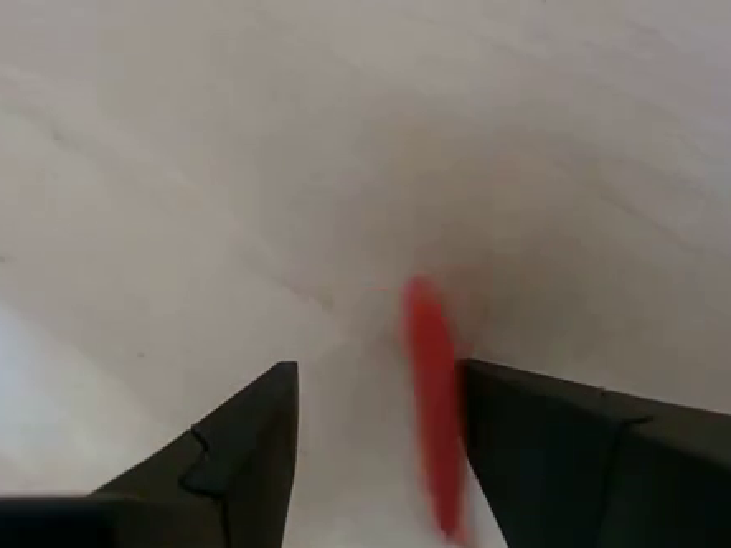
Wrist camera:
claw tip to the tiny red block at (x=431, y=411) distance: 1.1 centimeters
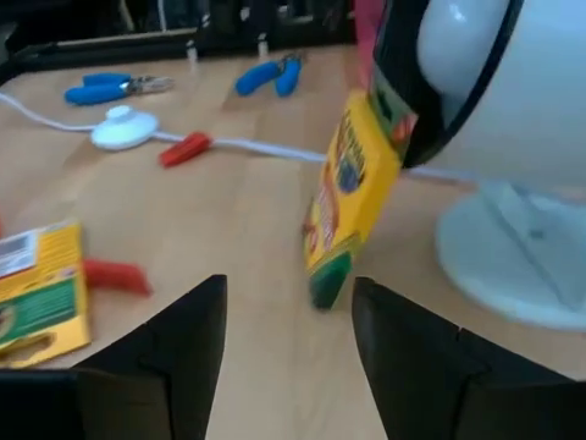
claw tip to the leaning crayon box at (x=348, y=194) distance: 9.5 centimeters
